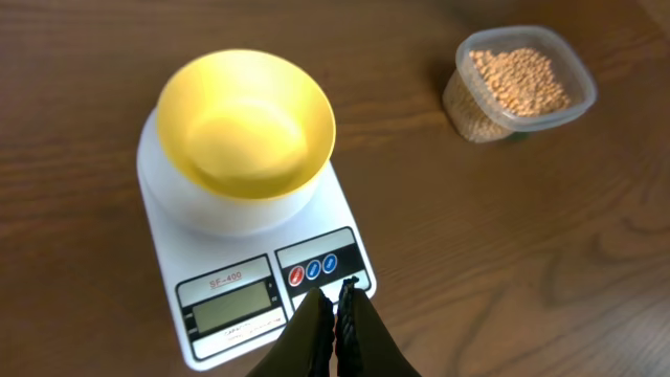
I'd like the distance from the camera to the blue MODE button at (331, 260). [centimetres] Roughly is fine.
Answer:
28 cm.
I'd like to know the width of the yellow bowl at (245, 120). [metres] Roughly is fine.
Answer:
0.12 m.
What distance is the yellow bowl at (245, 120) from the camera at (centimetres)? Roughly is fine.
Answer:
27 cm.
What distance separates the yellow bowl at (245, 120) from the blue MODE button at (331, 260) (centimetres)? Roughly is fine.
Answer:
13 cm.
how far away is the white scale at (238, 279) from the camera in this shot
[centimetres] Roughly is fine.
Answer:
25 cm.
